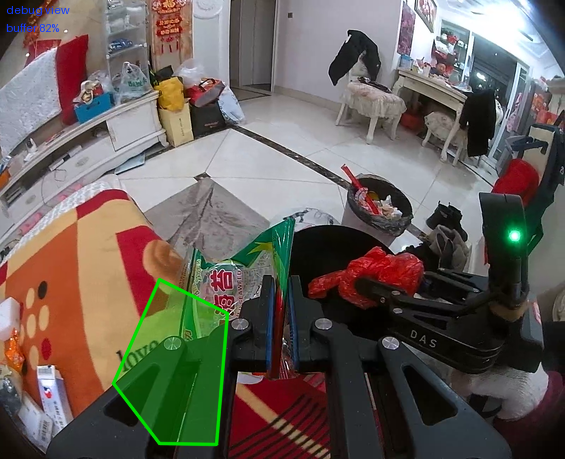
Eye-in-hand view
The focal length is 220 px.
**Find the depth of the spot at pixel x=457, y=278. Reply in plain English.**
The spot at pixel x=457, y=278 appears at a camera distance of 15.8 centimeters.

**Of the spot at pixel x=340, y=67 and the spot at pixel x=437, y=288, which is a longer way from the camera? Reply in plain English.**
Of the pair the spot at pixel x=340, y=67 and the spot at pixel x=437, y=288, the one farther out is the spot at pixel x=340, y=67.

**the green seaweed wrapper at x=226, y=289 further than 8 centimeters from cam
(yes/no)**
yes

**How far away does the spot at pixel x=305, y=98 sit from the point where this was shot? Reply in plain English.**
The depth of the spot at pixel x=305, y=98 is 258.1 centimeters.

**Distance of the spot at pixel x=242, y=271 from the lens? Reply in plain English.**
The spot at pixel x=242, y=271 has a depth from the camera of 14.4 centimeters.

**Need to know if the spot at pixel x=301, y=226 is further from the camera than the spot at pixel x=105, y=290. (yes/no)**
yes

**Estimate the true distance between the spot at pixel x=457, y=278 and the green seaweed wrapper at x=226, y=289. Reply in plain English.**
distance from the spot at pixel x=457, y=278 to the green seaweed wrapper at x=226, y=289 is roughly 21.3 centimeters

